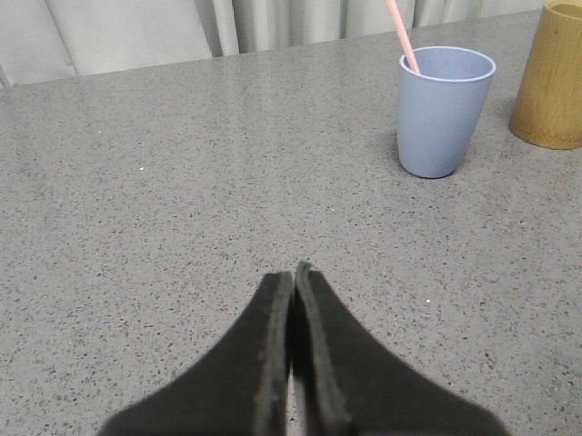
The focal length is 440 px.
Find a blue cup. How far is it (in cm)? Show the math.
Location: (441, 100)
Opposite edges: (442, 176), (449, 46)
Size in the image = sqrt((449 - 442)^2 + (176 - 46)^2) = 130 px
Real size ≈ 11.8 cm
Depth = focal length * real size / size in the image = 440 * 11.8 / 130 = 39.9 cm
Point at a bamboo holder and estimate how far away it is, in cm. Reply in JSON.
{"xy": [546, 120], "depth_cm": 44.9}
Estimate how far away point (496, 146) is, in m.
0.470
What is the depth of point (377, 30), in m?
0.775
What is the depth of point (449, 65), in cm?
41.4
